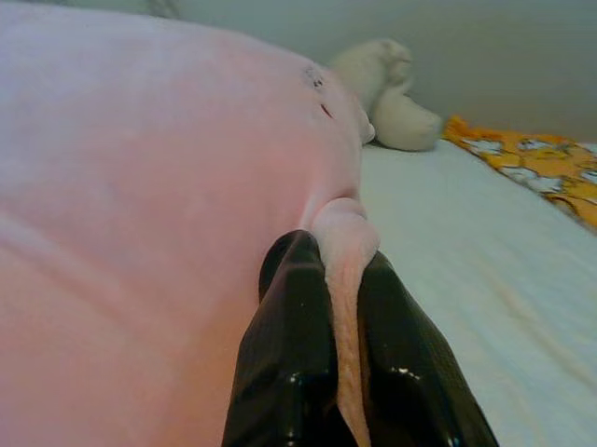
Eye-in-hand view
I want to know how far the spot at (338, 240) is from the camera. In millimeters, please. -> Maybe 79 mm.
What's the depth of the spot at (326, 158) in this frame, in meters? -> 0.120 m or so.
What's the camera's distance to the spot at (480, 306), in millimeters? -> 445 mm, roughly.
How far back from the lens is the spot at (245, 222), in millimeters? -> Maybe 110 mm.
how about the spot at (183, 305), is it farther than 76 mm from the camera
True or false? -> True.
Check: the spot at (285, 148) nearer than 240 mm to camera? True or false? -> True.
